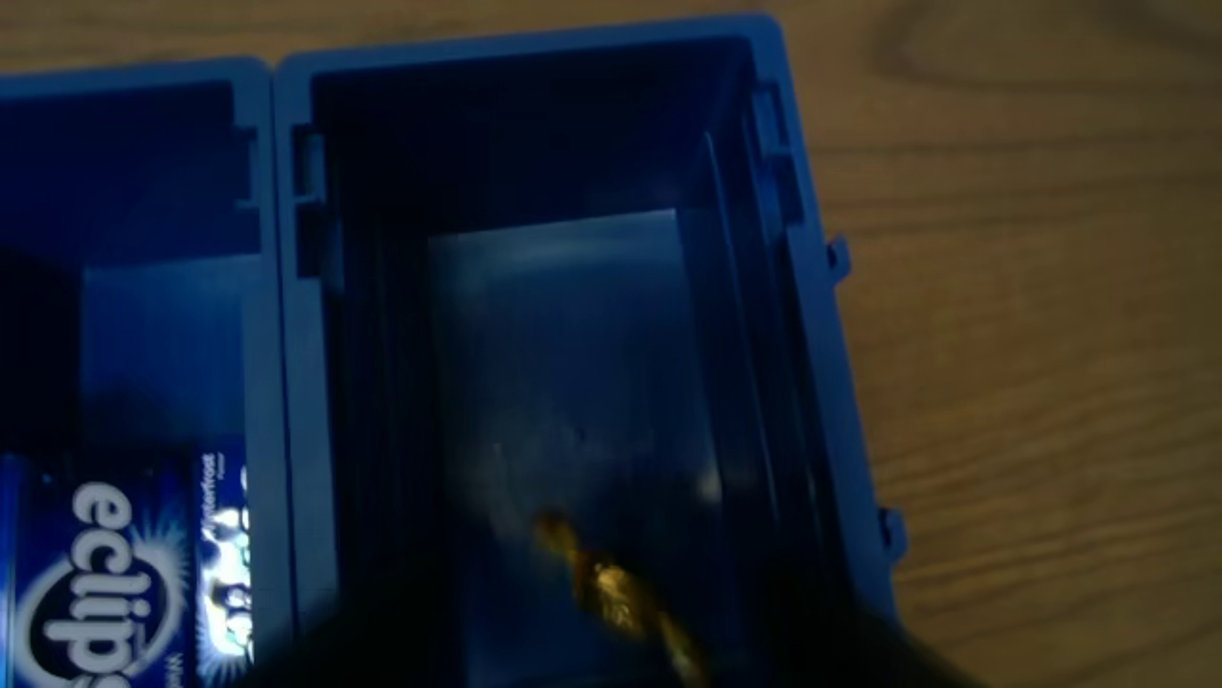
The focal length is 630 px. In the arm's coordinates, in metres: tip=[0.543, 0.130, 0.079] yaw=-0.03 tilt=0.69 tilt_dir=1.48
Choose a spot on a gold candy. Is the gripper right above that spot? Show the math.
Gold candy: pixel (610, 585)
Going straight down, the gripper lands at: (592, 510)
Gap right in the image: about 0.006 m
Gap up in the image: about -0.020 m
Image right, in the arm's axes = (cos(yaw), sin(yaw)) = (cos(-0.03), sin(-0.03)) = (1.000, -0.030)
Image up, in the arm's axes = (-sin(yaw), cos(yaw)) = (0.030, 1.000)
Move = gap right * image right + gap up * image up = 0.006 * (1.000, -0.030) + (-0.020) * (0.030, 1.000) = (0.005, -0.020) m
Target = tip + move = (0.543, 0.130) + (0.005, -0.020) = (0.548, 0.110) m
Length of the move = sqrt(0.005^2 + (-0.020)^2) = 0.021 m
Lined up (within 0.02 m)? 0.021 >= 0.02, so no
